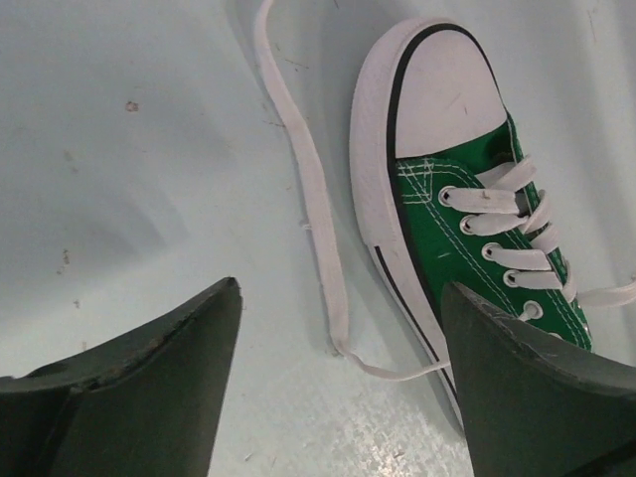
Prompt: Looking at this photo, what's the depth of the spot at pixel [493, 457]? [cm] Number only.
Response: 9.6

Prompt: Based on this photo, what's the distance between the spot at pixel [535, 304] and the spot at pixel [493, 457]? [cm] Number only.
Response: 11.1

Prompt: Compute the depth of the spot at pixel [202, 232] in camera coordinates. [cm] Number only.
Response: 17.0

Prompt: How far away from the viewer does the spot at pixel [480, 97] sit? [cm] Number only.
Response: 18.7

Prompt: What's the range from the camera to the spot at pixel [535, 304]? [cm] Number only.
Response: 18.8

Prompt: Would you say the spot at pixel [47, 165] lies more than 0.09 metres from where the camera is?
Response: Yep

